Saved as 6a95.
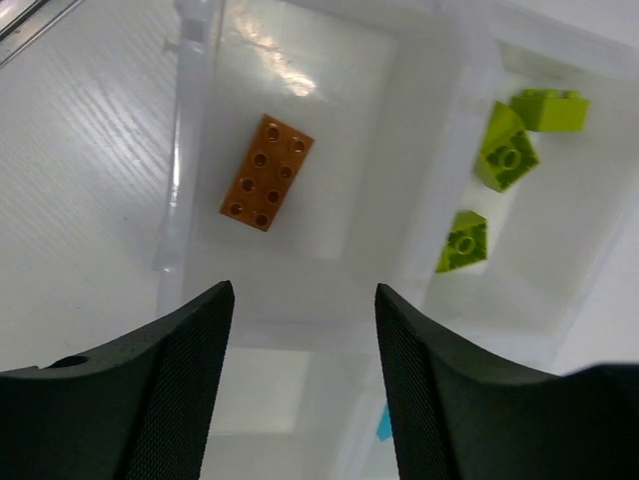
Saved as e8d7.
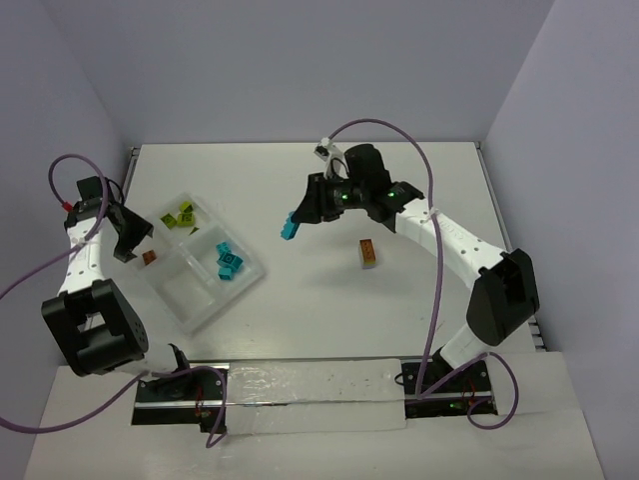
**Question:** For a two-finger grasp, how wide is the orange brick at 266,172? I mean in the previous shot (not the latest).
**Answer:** Roughly 3.1 centimeters.

